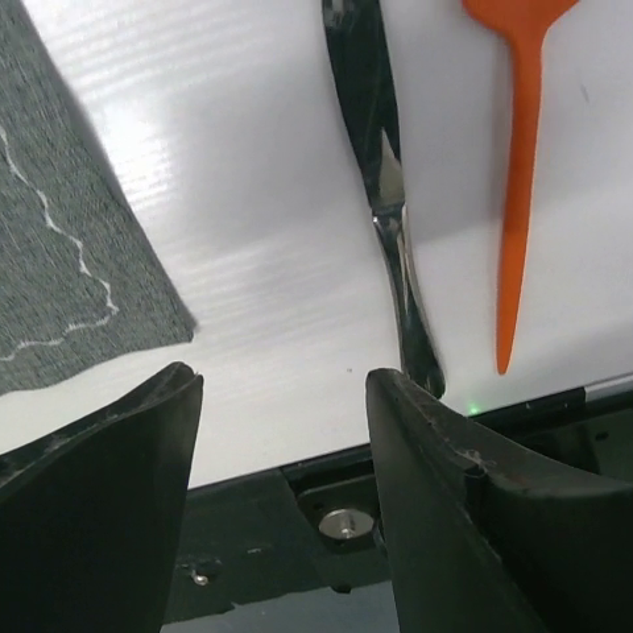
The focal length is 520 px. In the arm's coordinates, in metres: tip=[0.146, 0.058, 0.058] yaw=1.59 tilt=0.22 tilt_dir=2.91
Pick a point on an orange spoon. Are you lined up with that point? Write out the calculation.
Orange spoon: at (521, 20)
Where the gripper would land: (276, 280)
Gap right in the picture ≈ 0.066 m
Gap up in the picture ≈ 0.085 m
Picture right, in the arm's axes = (cos(yaw), sin(yaw)) = (cos(1.59), sin(1.59)) = (-0.019, 1.000)
Picture up, in the arm's axes = (-sin(yaw), cos(yaw)) = (-1.000, -0.019)
Move = gap right * picture right + gap up * picture up = 0.066 * (-0.019, 1.000) + 0.085 * (-1.000, -0.019) = (-0.086, 0.064) m
Target = tip + move = (0.146, 0.058) + (-0.086, 0.064) = (0.060, 0.122) m
Distance to move = sqrt((-0.086)^2 + 0.064^2) = 0.107 m
Lined up (within 0.02 m)? 0.107 >= 0.02, so no
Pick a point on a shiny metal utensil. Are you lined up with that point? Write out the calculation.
Shiny metal utensil: at (354, 27)
Where the gripper would land: (276, 280)
Gap right in the picture ≈ 0.022 m
Gap up in the picture ≈ 0.083 m
Picture right, in the arm's axes = (cos(yaw), sin(yaw)) = (cos(1.59), sin(1.59)) = (-0.019, 1.000)
Picture up, in the arm's axes = (-sin(yaw), cos(yaw)) = (-1.000, -0.019)
Move = gap right * picture right + gap up * picture up = 0.022 * (-0.019, 1.000) + 0.083 * (-1.000, -0.019) = (-0.083, 0.020) m
Target = tip + move = (0.146, 0.058) + (-0.083, 0.020) = (0.063, 0.078) m
Distance to move = sqrt((-0.083)^2 + 0.020^2) = 0.085 m
Lined up (within 0.02 m)? 0.085 >= 0.02, so no
